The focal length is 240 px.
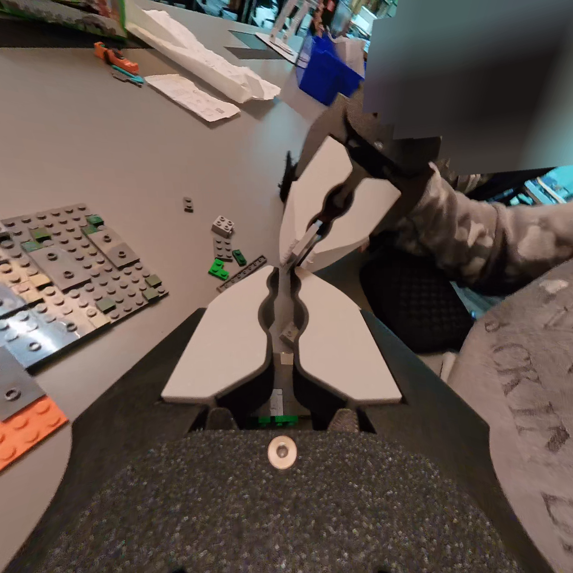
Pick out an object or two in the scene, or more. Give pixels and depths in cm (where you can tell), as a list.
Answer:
- blue bin (328, 74): 66.8 cm
- black chair seat (412, 303): 28.3 cm
- long grey lego plate (243, 273)

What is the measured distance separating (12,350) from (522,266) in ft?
1.524

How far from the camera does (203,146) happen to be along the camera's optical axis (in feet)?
0.987

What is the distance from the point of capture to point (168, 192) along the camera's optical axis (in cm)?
23.2

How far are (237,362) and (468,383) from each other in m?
0.251

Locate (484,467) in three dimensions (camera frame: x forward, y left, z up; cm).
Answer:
(5.1, -4.2, -3.8)

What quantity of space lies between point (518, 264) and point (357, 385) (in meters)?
0.357

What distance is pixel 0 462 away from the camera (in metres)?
0.101

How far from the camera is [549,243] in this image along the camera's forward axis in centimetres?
27.9

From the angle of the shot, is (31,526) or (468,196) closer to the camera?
(31,526)

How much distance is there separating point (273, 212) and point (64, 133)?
0.204m

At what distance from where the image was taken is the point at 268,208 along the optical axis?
0.291 m

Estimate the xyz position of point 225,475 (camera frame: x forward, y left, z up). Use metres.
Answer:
(0.046, 0.012, -0.036)

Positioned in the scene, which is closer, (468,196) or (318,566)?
(318,566)

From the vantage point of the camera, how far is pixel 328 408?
2.69 inches

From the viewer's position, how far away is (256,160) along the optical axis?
341 millimetres

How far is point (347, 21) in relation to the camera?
2.837 ft

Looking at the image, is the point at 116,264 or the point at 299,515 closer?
the point at 299,515
